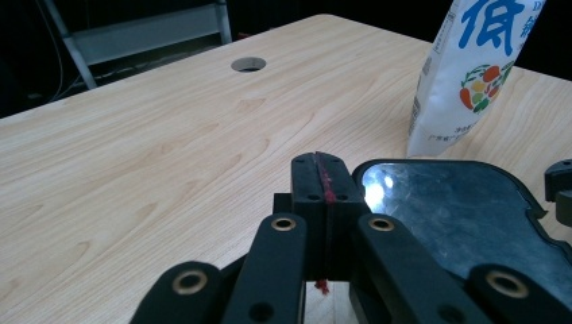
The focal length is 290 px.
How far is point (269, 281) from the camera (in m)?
0.05
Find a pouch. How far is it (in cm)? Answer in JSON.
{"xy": [472, 74], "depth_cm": 21.6}
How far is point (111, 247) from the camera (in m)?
0.20
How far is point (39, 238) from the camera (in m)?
0.21
